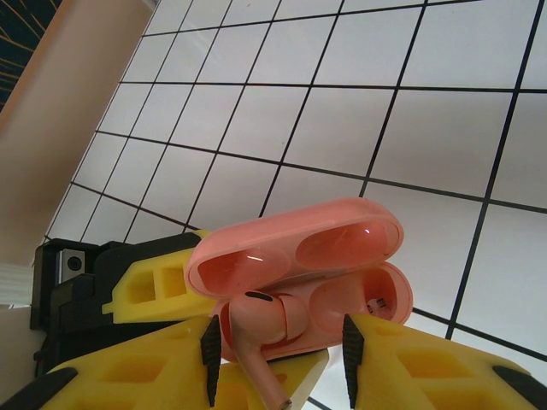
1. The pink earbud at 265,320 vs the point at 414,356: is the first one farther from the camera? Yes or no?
yes
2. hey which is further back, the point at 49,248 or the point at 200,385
the point at 49,248
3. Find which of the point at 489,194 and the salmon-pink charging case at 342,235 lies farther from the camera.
the point at 489,194
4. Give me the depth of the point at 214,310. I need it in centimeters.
10.4cm
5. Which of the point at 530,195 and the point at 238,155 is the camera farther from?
the point at 238,155
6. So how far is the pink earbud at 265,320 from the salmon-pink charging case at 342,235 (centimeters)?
3.2cm
